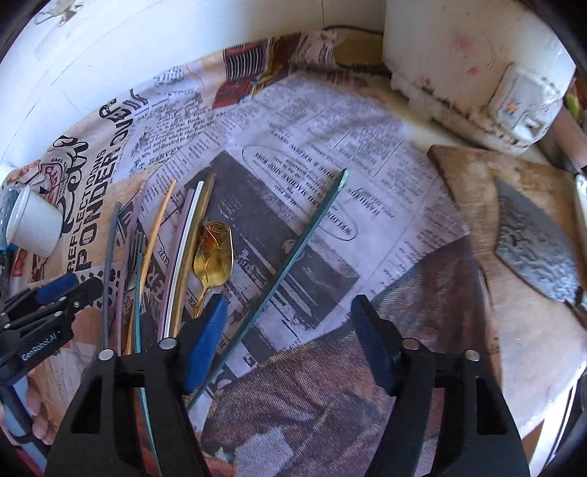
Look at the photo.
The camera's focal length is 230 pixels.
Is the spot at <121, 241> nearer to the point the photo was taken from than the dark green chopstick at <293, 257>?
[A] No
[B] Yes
A
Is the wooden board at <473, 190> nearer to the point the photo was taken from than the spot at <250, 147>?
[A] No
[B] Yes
B
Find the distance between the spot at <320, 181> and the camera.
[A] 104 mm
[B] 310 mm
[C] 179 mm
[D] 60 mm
C
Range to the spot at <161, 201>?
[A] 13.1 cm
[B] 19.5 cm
B
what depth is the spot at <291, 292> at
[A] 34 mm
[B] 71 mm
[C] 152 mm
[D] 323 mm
C
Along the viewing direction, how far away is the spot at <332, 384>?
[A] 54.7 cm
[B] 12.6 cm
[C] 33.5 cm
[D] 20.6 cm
B
